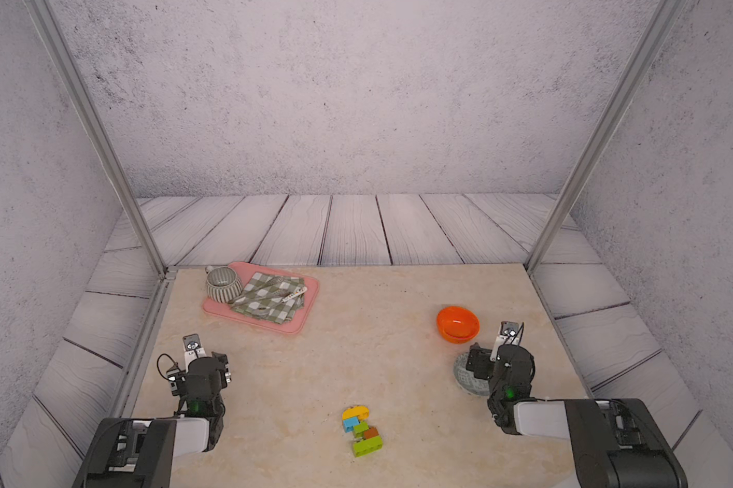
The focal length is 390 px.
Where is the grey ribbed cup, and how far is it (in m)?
(224, 285), 1.091 m
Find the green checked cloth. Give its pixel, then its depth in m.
(278, 299), 1.131 m
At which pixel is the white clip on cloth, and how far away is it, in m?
(299, 290), 1.144 m
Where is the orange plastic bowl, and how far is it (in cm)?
(458, 325), 105.8 cm
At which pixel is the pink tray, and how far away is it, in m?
(281, 300), 1.129 m
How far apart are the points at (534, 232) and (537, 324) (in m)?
0.286
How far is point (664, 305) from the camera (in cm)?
79.0
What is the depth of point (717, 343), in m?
0.680
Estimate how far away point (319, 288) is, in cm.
117.5
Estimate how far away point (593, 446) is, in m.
0.471
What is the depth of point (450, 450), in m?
0.870
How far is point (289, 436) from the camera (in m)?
0.892
